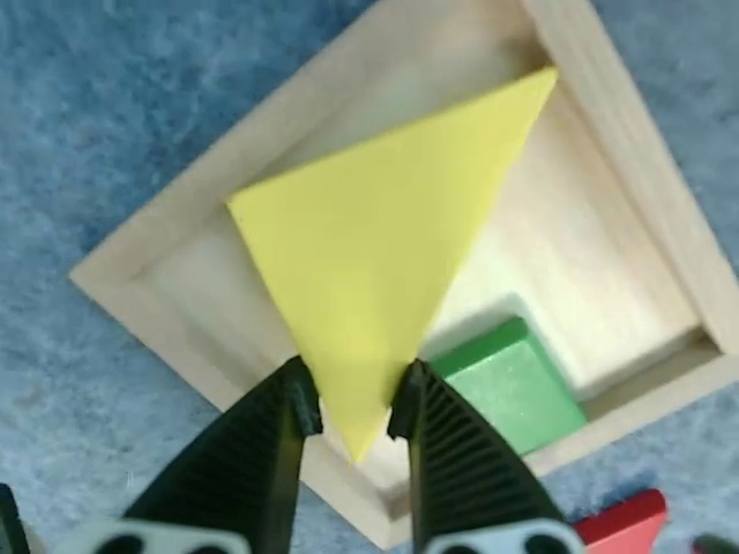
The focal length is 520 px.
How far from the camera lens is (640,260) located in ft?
0.401

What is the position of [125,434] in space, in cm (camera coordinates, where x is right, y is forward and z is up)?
(-7.5, 15.3, -4.6)

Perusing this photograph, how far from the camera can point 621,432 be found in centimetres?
14.2

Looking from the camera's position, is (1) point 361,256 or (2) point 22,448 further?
(2) point 22,448

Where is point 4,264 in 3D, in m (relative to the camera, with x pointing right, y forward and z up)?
(-0.093, 0.128, 0.003)

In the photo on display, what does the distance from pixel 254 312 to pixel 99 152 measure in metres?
0.049

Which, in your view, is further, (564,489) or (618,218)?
(564,489)

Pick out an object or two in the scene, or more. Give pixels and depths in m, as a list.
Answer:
- felt (69, 94): 0.110 m
- wooden tray (624, 151): 0.111 m
- yellow triangle (381, 255): 0.114 m

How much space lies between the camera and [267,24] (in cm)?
10.3

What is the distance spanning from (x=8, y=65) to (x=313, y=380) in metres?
0.092

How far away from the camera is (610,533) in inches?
6.35

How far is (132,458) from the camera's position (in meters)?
0.157

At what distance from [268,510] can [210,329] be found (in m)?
0.061

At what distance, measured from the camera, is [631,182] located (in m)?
0.114

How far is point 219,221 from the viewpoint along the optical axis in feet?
0.388

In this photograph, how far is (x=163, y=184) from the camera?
0.389 ft

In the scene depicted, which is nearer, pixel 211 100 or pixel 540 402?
pixel 211 100

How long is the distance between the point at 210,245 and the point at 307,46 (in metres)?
0.049
